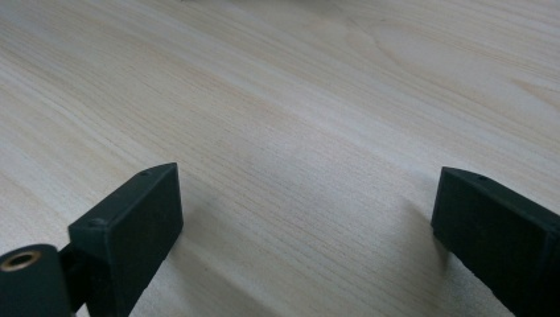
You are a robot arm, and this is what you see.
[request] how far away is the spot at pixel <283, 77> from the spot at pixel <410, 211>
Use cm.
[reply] 5.0 centimeters
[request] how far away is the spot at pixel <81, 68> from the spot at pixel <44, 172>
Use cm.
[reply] 3.6 centimeters
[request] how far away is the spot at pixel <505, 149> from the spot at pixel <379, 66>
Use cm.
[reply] 4.0 centimeters
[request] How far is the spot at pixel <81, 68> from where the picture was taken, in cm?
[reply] Depth: 8.7 centimeters.
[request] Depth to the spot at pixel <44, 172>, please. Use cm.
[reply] Looks like 7.0 centimeters.
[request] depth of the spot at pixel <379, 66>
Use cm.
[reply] Looks like 8.7 centimeters.
